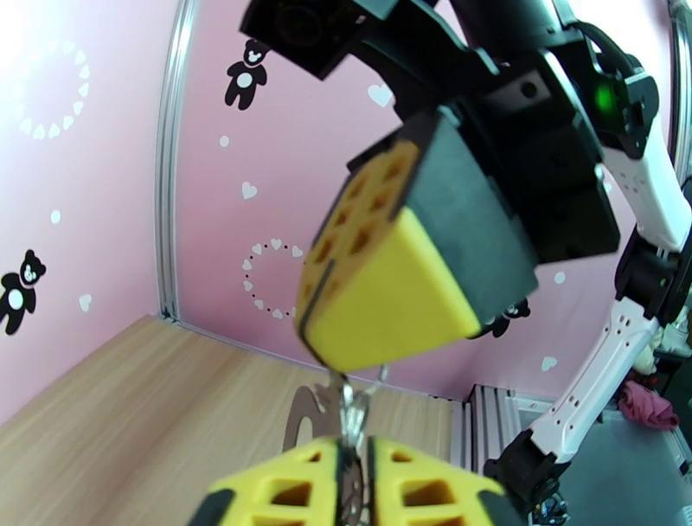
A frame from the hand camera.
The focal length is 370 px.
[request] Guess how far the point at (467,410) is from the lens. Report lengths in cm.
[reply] 62.5 centimeters
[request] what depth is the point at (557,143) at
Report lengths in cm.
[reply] 9.1 centimeters
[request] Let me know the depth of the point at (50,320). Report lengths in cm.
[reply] 46.1 centimeters
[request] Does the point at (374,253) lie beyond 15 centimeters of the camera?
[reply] no
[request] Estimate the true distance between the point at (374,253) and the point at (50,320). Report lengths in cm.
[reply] 67.9 centimeters
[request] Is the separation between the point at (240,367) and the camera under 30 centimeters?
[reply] no
